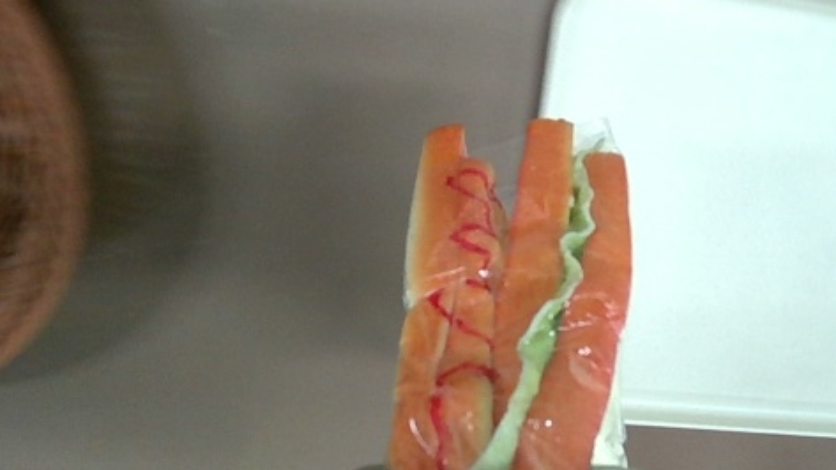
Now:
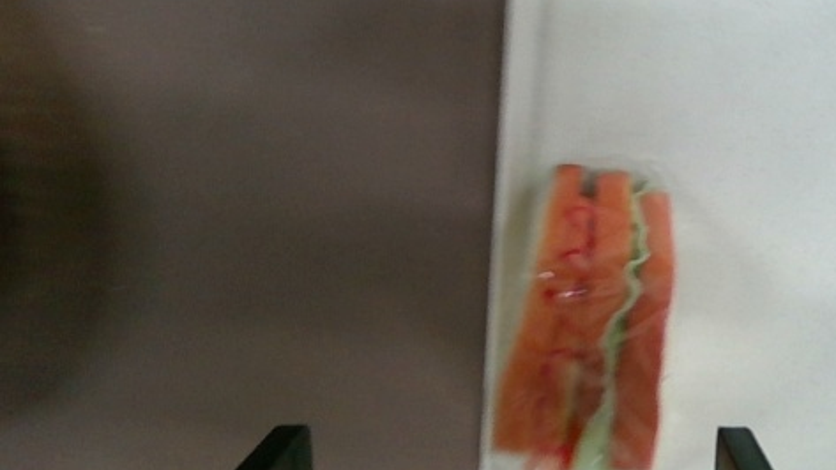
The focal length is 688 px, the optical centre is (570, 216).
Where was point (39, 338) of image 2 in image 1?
[120, 288]
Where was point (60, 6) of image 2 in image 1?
[186, 11]
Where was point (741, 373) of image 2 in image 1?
[690, 285]
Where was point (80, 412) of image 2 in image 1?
[150, 352]
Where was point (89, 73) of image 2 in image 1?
[203, 65]
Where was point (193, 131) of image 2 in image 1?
[288, 112]
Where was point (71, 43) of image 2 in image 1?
[191, 41]
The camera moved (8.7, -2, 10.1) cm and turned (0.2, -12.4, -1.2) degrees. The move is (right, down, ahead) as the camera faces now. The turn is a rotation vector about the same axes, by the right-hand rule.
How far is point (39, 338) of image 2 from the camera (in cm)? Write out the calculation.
Same point in image 1: (120, 288)
Lens distortion: small
Without the rotation = (120, 288) rotated by (-0.2, 12.4, 1.2) degrees = (307, 276)
Disparity in x = 307 - 39 = 268 px
Pixels from centre = 307 - 570 = -263 px
Depth = (focal length * move right - pixels from centre * move ahead) / disparity = (688 * 8.7 - (-263) * 10.1) / 268 = (5985.6 - (-2656.3)) / 268 = 8641.9 / 268 = 32.2 cm
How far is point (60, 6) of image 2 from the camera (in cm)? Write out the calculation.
Same point in image 1: (186, 11)
Lens distortion: small
Without the rotation = (186, 11) rotated by (-0.2, 12.4, 1.2) degrees = (367, 26)
Disparity in x = 367 - 60 = 307 px
Pixels from centre = 367 - 570 = -203 px
Depth = (focal length * move right - pixels from centre * move ahead) / disparity = (688 * 8.7 - (-203) * 10.1) / 307 = (5985.6 - (-2050.3)) / 307 = 8035.9 / 307 = 26.2 cm
